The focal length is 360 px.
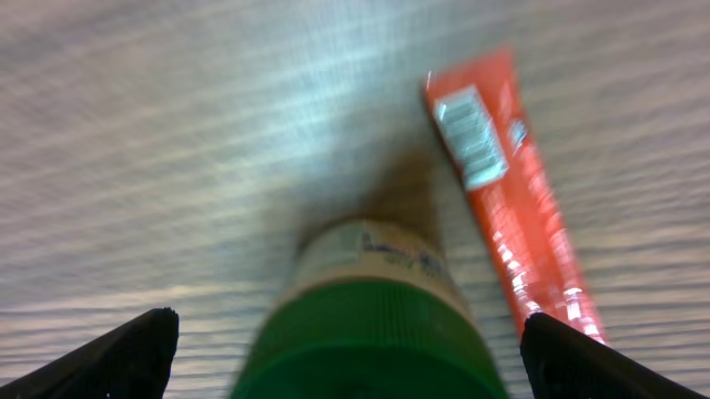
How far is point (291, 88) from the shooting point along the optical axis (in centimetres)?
13.6

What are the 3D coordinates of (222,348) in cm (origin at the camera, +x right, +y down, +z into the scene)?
(-5.8, 6.8, 16.1)

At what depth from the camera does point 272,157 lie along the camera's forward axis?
14.2 cm

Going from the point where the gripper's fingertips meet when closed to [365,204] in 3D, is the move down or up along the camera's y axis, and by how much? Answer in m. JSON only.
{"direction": "up", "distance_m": 0.032}

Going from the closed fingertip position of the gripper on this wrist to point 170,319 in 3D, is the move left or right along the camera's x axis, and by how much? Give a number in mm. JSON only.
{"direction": "left", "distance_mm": 47}

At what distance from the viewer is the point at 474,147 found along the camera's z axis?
0.418 ft

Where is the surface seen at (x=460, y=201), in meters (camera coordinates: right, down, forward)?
(0.043, 0.001, 0.141)

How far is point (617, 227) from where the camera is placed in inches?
5.52

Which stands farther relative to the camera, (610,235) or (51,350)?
(51,350)

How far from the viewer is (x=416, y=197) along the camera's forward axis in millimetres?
142

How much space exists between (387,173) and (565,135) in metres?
0.07

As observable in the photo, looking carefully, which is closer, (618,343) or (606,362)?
(606,362)

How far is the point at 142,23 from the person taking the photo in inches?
5.30

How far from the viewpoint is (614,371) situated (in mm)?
63

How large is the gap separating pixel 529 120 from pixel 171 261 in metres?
0.16

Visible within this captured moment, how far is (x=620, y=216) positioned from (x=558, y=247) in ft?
0.10

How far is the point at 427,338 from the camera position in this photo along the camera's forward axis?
74 mm

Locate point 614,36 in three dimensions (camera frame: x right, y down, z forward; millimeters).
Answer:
(93, -57, 126)

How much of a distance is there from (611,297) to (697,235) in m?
0.04

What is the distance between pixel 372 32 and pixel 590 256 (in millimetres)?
122

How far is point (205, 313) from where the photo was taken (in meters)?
0.16

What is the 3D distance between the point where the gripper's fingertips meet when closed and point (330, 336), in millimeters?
24

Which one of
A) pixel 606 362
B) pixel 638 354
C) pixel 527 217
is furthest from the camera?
pixel 638 354

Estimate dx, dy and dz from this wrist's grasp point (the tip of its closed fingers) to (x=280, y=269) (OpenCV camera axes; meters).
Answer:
(-0.030, -0.004, 0.057)

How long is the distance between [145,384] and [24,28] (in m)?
0.14

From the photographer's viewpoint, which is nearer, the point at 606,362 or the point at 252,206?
the point at 606,362

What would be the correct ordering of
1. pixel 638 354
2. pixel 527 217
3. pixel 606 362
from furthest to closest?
pixel 638 354 > pixel 527 217 > pixel 606 362
